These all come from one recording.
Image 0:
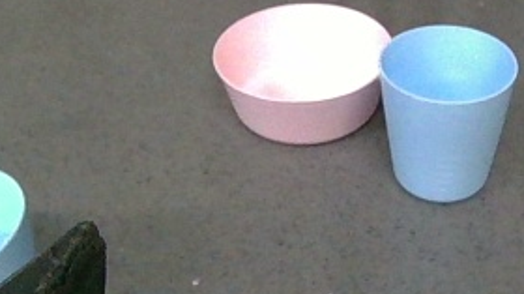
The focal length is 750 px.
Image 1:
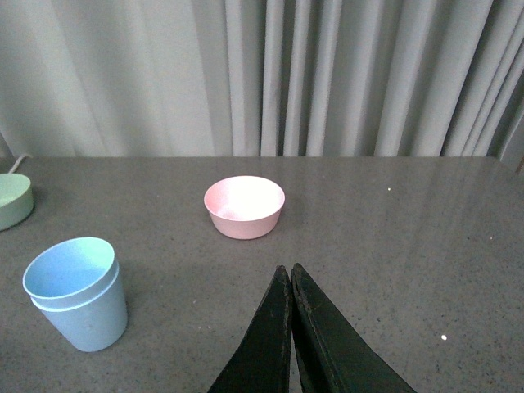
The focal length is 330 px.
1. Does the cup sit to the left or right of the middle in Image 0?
right
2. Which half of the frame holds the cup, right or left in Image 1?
left
